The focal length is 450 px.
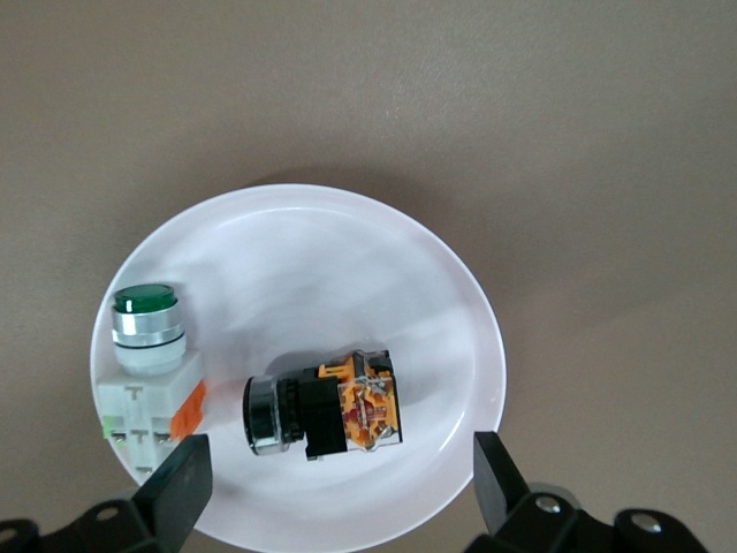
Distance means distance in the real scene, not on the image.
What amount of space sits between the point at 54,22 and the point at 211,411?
0.597 feet

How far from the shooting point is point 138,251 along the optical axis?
0.608ft

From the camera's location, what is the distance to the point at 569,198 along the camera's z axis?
0.200 meters

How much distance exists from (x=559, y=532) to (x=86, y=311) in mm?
215

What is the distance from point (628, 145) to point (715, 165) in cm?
4.1

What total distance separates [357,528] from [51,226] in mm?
210

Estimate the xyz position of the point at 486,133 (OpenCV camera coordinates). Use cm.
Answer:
(5.0, -6.3, 19.2)

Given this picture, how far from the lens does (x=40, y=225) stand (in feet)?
0.653

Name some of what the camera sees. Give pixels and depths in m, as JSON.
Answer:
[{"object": "switch", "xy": [323, 415], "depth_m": 0.194}, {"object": "plate", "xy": [298, 265], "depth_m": 0.204}]

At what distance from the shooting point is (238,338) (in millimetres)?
214

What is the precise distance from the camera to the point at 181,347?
194 millimetres

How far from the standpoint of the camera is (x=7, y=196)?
0.641 feet

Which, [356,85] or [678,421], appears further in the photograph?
[678,421]

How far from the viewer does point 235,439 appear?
0.228 metres

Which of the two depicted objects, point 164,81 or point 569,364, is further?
point 569,364

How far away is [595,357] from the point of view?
220 mm

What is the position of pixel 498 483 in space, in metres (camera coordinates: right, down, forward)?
(0.034, 0.054, 0.117)

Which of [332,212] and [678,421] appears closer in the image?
[332,212]
